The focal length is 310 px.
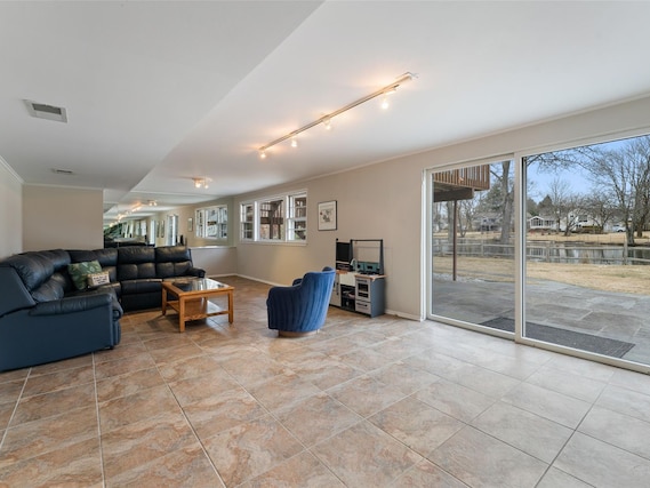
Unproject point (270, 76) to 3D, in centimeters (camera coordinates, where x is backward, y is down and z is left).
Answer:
(-226, -122, 39)

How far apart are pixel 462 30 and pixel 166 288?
487 cm

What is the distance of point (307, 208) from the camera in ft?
21.3

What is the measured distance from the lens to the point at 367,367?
290cm

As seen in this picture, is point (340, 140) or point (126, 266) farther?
point (126, 266)

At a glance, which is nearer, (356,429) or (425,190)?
(356,429)

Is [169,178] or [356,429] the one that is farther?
[169,178]

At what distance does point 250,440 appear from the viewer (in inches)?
74.8

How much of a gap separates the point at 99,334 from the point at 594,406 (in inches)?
177

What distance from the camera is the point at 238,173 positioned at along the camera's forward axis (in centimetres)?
582

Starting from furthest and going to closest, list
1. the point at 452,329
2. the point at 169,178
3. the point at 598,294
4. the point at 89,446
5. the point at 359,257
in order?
1. the point at 169,178
2. the point at 359,257
3. the point at 452,329
4. the point at 598,294
5. the point at 89,446

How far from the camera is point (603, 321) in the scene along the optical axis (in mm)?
3081

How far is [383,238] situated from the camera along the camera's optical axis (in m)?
4.88

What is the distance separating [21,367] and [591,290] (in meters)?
5.66

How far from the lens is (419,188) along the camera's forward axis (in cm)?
432

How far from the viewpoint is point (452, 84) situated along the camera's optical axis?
2.36 meters

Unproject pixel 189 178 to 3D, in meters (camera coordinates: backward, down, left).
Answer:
(-6.36, -1.31, 2.72)

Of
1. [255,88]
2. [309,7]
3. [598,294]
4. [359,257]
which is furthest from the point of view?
[359,257]

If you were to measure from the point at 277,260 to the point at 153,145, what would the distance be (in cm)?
433

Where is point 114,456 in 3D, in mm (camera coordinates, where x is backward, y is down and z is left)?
(-1797, 1199, 1180)

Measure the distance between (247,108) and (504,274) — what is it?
341 cm

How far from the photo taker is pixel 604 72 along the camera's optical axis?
7.17 ft

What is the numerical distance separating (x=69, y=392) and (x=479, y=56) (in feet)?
12.9
